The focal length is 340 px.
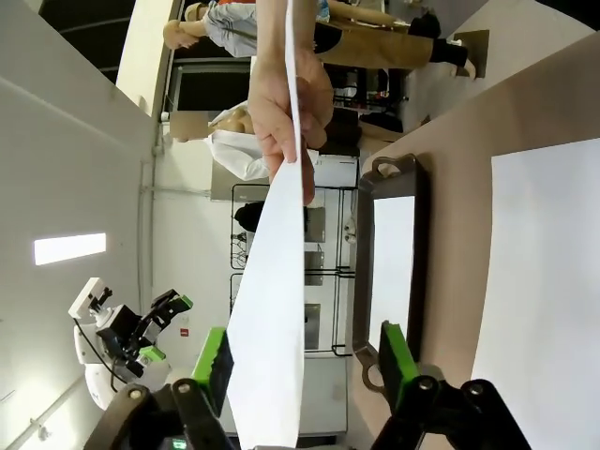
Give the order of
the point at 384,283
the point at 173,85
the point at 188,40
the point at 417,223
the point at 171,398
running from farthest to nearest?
1. the point at 173,85
2. the point at 188,40
3. the point at 384,283
4. the point at 417,223
5. the point at 171,398

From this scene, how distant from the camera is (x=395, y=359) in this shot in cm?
12.3

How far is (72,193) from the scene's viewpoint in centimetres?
243.4

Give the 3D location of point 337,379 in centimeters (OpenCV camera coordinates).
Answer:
(51.5, 206.2, 461.2)

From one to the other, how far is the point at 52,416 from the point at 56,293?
1.012m

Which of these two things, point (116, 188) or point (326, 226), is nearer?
point (116, 188)

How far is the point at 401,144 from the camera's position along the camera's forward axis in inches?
21.58

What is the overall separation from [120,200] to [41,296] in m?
1.626

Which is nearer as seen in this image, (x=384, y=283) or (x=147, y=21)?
(x=384, y=283)

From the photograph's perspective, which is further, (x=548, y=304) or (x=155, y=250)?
(x=155, y=250)

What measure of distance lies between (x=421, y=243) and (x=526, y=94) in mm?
250

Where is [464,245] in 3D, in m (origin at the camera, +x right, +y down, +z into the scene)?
(0.189, 0.009, 0.362)

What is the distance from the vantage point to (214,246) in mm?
4484

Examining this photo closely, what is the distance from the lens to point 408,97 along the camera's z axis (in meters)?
2.558

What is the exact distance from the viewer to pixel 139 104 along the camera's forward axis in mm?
3759

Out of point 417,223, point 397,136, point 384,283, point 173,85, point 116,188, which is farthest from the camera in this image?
point 173,85

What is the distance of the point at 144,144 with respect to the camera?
3.879 m

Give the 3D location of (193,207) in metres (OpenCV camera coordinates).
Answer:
(-1.455, -0.395, 4.412)

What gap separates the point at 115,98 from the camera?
2936 mm

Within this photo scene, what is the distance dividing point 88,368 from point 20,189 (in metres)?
2.062

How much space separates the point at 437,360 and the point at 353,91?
2.714m

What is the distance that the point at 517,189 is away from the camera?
26.7cm

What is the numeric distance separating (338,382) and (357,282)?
14.443 ft
